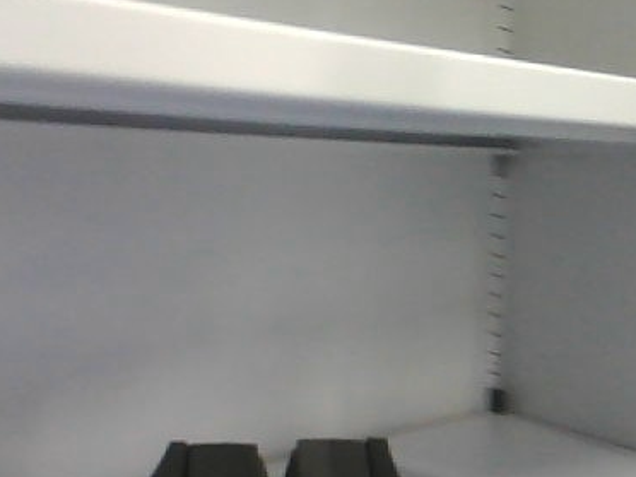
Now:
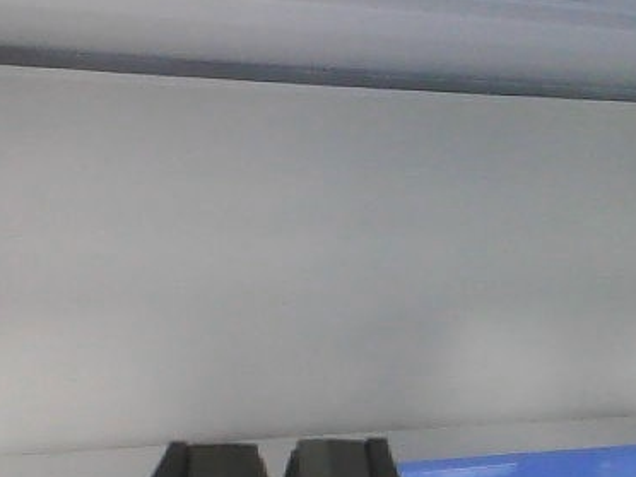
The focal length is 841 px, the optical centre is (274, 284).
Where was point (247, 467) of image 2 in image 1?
on the gripper
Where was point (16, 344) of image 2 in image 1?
out of view
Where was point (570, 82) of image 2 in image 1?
[252, 127]
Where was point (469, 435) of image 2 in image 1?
out of view
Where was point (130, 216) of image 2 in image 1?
out of view
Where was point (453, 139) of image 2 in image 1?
[130, 184]
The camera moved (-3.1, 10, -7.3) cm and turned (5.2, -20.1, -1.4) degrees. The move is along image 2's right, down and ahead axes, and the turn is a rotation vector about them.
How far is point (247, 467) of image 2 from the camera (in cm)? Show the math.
Match in image 1: it moves with the camera, so can't triangulate
Estimated depth ≈ 10.8 cm
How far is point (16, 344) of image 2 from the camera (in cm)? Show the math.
Match in image 1: out of view, so can't triangulate
Estimated depth ≈ 58.1 cm
